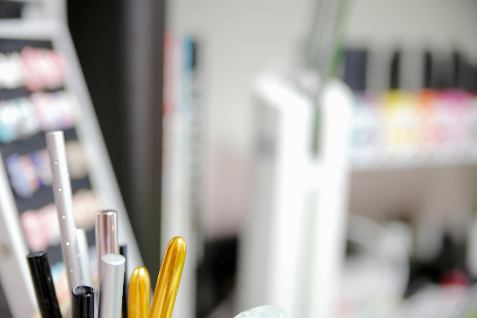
[request] Tell me the width of the pen barrel at [65, 206] in the real world. (in cm)
[reply] 0.8 centimetres
